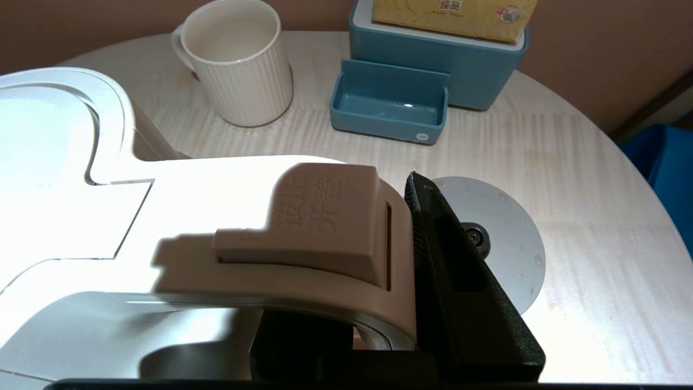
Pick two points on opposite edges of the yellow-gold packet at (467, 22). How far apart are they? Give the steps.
True size ≈ 13.6 cm
Endpoints: (372, 22), (528, 22)
Size in pixels = 528 - 372 = 156 px
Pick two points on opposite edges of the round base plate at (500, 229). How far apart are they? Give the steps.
True size ≈ 12.1 cm
Endpoints: (466, 177), (540, 289)
Size in pixels = sqrt((540 - 466)^2 + (289 - 177)^2) = 134 px
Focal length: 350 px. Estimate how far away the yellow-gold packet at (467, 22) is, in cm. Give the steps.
Depth = focal length * true size / size in pixels = 350 * 13.6 / 156 = 30.5 cm
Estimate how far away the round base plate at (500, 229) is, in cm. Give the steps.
Depth = focal length * true size / size in pixels = 350 * 12.1 / 134 = 31.6 cm
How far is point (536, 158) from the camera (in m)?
0.37
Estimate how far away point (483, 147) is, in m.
0.38
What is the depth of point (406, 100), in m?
0.38
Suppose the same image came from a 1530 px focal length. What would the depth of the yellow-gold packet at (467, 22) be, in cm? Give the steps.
Depth = focal length * true size / size in pixels = 1530 * 13.6 / 156 = 133.4 cm
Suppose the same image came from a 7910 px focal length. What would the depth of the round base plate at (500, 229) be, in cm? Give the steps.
Depth = focal length * true size / size in pixels = 7910 * 12.1 / 134 = 714.3 cm
